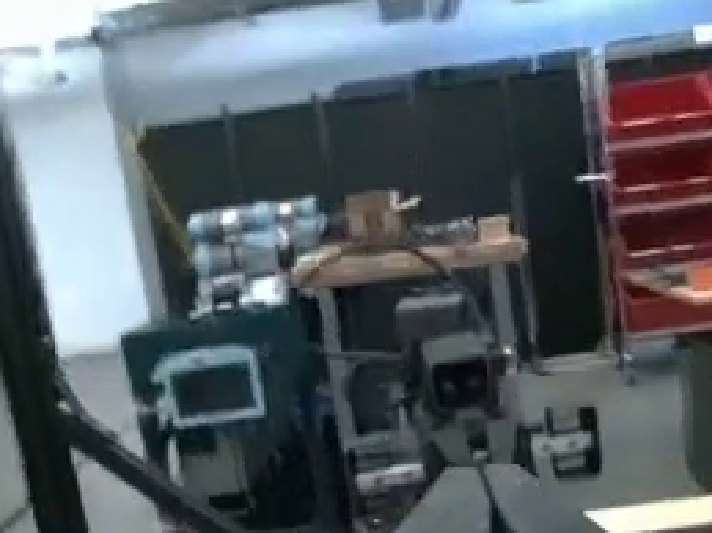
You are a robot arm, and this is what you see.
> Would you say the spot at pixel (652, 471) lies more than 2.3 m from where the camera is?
Yes
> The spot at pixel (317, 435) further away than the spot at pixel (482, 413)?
Yes
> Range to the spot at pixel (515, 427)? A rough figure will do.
0.6 m
